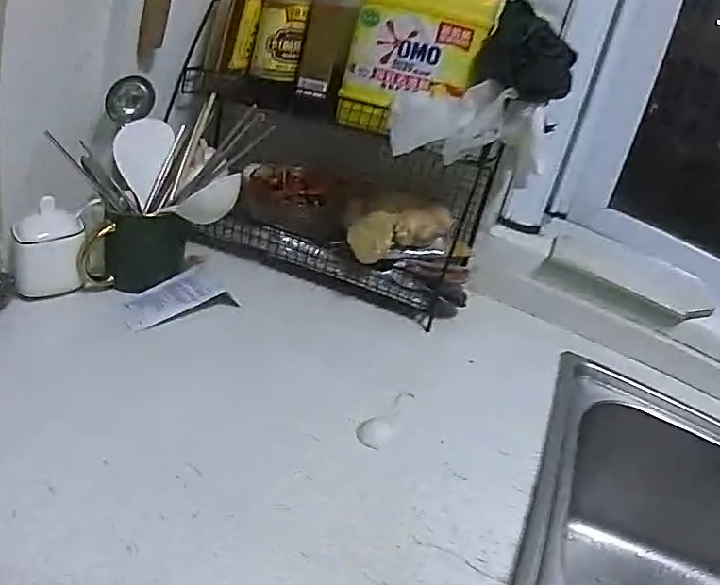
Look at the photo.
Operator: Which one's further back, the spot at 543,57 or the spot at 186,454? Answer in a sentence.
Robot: It's the spot at 543,57.
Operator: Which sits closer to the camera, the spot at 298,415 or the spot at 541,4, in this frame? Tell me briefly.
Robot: Should be the spot at 298,415.
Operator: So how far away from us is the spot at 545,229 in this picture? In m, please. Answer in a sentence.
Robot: It's about 0.741 meters away.
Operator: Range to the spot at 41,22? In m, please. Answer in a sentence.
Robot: That's 0.449 meters.
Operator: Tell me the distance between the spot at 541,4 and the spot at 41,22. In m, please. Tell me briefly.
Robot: Straight line: 0.498 meters.
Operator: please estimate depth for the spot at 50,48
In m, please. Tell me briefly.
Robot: 0.474 meters or so.
